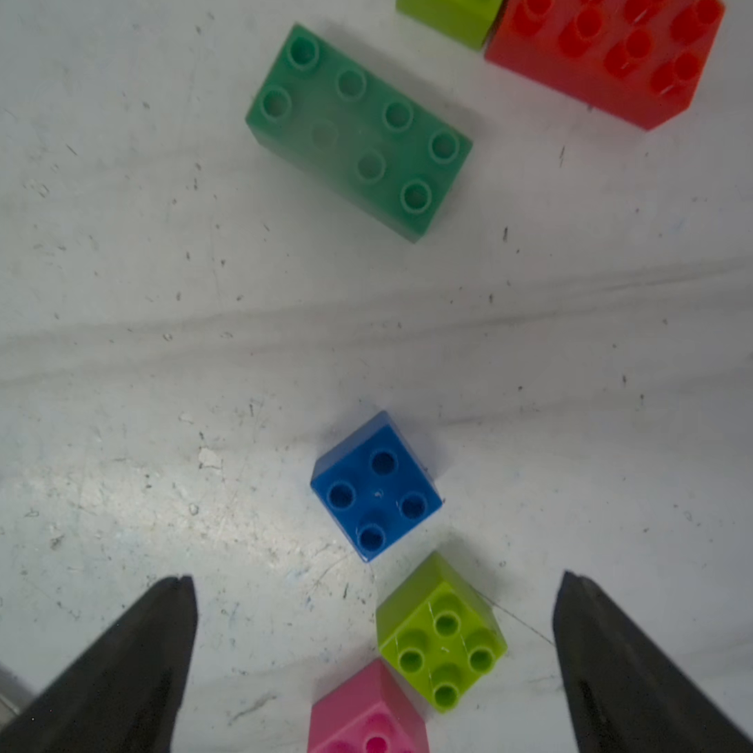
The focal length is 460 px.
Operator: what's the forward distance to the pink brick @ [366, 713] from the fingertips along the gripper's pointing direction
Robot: Roughly 0.025 m.
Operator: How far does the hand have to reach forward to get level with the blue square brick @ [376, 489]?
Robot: The blue square brick @ [376, 489] is 0.051 m ahead.
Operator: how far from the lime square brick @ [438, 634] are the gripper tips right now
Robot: Something like 0.072 m.
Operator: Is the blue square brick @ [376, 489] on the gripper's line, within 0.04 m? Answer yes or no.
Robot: Yes
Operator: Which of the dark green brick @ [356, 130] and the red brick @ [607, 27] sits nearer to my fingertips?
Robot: The dark green brick is nearest.
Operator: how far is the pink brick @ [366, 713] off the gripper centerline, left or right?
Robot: 0.004 m left, approximately.
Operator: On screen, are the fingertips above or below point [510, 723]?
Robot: In the camera image, the fingertips are above point [510, 723].
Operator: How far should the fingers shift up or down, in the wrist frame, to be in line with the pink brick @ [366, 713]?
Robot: 0.089 m down in the wrist view.
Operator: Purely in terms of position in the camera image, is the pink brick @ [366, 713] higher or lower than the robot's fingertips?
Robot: In the camera image, the pink brick @ [366, 713] appears lower than the robot's fingertips.
